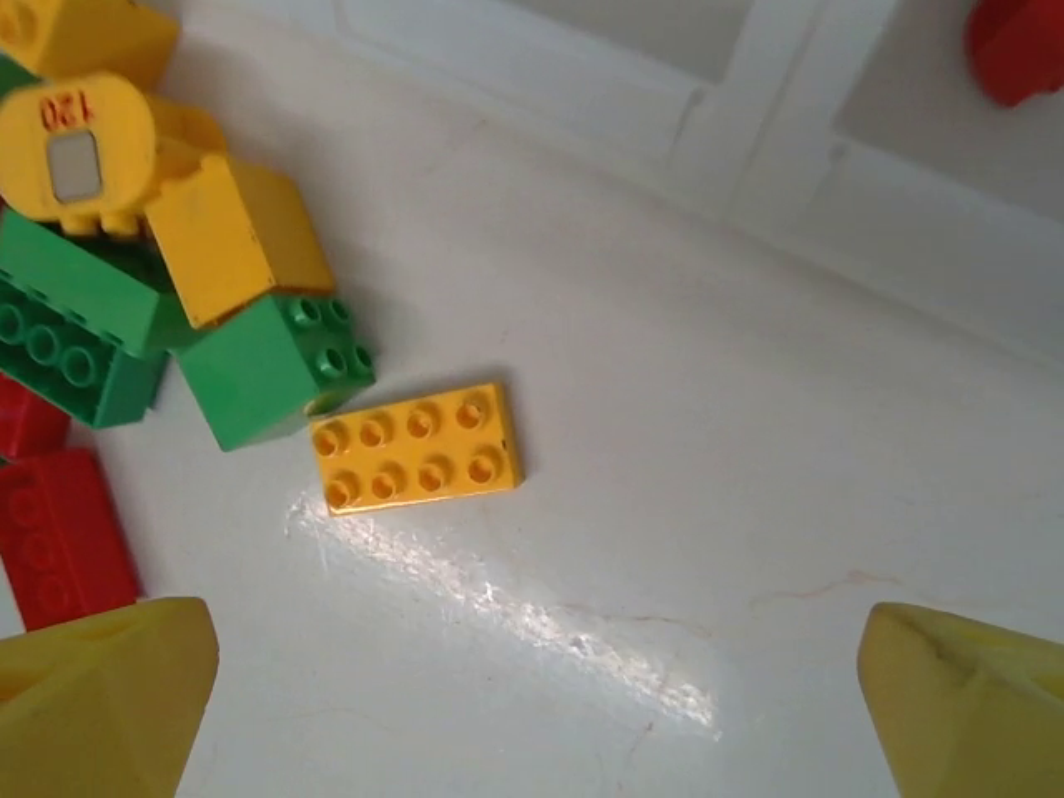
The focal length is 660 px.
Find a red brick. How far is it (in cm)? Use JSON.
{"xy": [1016, 42], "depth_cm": 13.6}
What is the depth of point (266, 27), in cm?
20.4
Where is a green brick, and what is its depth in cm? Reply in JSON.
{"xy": [276, 373], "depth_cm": 18.2}
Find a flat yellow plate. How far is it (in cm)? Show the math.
Location: (416, 449)
Endpoints: (405, 400), (427, 501)
Apparent size = sqrt((427 - 405)**2 + (501 - 400)**2) = 103 px
Real size ~ 3.1 cm
Depth = focal length * real size / apparent size = 660 * 3.1 / 103 = 19.9 cm
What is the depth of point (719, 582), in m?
0.187
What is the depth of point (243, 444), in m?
0.191
